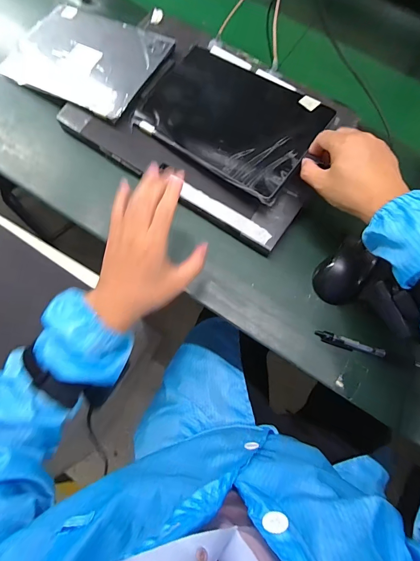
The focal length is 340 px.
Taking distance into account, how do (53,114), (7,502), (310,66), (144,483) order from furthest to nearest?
(310,66) → (53,114) → (144,483) → (7,502)

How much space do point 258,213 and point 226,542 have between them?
0.37 metres

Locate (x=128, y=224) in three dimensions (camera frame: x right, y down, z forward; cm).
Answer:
(-9.0, -6.2, 37.3)

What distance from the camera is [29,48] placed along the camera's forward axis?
564 mm

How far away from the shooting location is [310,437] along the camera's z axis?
22.96 inches

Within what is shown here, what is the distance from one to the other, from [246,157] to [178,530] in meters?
0.42

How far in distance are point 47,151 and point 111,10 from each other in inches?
11.65

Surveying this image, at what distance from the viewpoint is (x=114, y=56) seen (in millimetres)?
533

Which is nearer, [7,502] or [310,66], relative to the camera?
[7,502]

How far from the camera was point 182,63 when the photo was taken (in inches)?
20.61

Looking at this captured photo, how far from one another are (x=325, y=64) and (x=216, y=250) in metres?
0.56

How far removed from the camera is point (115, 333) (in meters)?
0.37

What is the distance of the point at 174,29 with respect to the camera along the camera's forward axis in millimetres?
557

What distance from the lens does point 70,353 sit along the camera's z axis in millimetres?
346

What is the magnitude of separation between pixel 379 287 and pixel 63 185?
46.3 centimetres

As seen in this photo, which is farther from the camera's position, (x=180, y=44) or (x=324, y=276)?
(x=180, y=44)

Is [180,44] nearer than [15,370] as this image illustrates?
No

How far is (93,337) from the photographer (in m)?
0.35

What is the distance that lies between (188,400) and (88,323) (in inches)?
11.60

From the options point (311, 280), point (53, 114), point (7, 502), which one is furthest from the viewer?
point (53, 114)

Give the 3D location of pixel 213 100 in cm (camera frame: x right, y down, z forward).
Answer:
(0.5, -26.2, 49.3)

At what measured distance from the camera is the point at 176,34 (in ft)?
1.80

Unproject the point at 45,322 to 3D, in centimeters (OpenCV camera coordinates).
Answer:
(-17.6, 4.5, 36.1)
